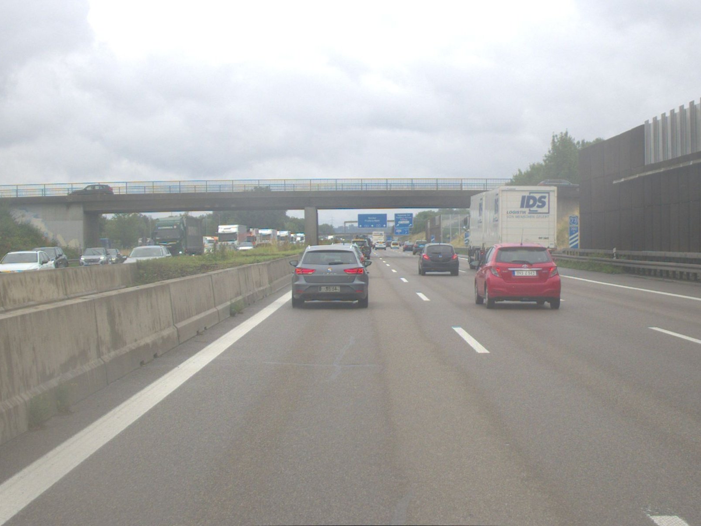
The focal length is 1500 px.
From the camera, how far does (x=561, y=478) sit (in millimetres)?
9626

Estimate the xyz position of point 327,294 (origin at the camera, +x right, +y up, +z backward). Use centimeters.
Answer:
(-49, -66, -3199)

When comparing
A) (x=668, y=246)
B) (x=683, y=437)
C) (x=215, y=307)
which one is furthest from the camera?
(x=668, y=246)

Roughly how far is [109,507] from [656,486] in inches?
133

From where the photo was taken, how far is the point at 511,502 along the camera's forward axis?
8769 millimetres

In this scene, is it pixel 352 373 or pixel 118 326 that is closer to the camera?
pixel 118 326

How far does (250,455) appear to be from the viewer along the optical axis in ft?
34.7

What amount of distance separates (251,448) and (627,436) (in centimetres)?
295

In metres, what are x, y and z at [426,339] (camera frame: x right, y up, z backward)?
(1.17, -1.16, -22.97)

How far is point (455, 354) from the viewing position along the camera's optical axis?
1990 centimetres

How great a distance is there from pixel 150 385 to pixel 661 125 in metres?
60.4

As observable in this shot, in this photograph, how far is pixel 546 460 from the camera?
10340 mm

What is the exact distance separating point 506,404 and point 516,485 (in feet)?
15.0

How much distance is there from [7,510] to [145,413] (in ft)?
15.3

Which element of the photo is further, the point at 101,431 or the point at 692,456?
the point at 101,431

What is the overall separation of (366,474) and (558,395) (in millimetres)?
5417

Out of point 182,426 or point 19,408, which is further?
point 182,426

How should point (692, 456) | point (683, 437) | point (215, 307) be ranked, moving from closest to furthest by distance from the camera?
point (692, 456)
point (683, 437)
point (215, 307)

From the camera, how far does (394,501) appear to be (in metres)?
8.74

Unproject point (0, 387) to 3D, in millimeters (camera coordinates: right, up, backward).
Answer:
(-2535, -896, -10897)

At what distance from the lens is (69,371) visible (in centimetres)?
1330

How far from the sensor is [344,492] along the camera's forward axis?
30.0 feet

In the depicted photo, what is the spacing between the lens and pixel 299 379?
16.4 metres
